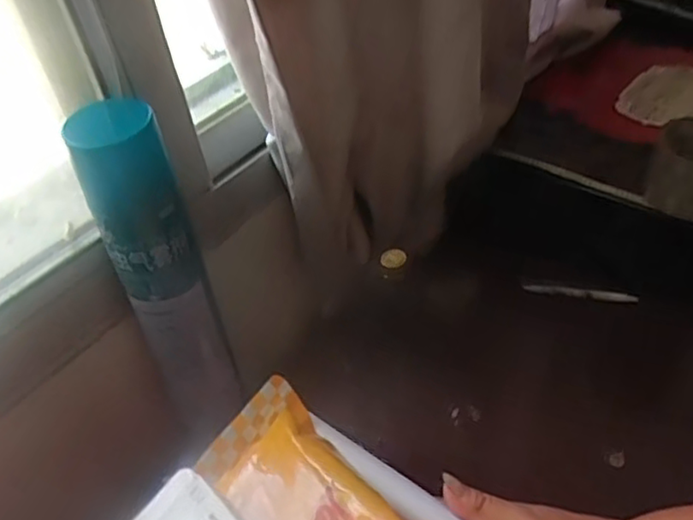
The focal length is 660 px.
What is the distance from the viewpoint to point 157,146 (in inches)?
17.72

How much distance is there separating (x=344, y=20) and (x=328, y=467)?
339 mm

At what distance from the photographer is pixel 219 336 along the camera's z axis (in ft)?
1.884

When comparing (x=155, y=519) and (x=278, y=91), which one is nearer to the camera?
(x=155, y=519)

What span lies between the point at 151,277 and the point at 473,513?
10.86 inches

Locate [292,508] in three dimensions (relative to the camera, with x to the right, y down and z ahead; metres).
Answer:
(-0.032, 0.145, 0.387)

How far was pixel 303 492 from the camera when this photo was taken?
0.397 m

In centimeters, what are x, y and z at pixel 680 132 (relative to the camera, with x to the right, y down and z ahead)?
(33.5, -12.7, 66.6)

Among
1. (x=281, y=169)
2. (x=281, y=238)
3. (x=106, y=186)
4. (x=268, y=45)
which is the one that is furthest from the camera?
(x=281, y=238)

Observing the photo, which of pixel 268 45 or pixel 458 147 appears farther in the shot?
pixel 458 147

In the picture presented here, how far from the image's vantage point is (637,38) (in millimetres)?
874

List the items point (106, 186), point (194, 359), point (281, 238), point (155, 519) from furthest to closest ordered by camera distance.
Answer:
1. point (281, 238)
2. point (194, 359)
3. point (106, 186)
4. point (155, 519)

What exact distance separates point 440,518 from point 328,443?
87mm

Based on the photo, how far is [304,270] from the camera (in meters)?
0.730

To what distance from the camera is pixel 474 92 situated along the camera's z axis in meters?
0.619

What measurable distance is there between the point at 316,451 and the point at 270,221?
0.322 meters

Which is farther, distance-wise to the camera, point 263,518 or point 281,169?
point 281,169

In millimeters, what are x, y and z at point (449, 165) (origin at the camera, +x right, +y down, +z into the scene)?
(108, -99, 696)

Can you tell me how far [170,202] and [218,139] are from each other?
19.5 cm

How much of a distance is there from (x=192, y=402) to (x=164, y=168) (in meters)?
0.227

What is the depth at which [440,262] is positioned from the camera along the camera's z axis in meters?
0.768

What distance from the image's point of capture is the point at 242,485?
0.405 meters

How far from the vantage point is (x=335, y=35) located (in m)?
0.534
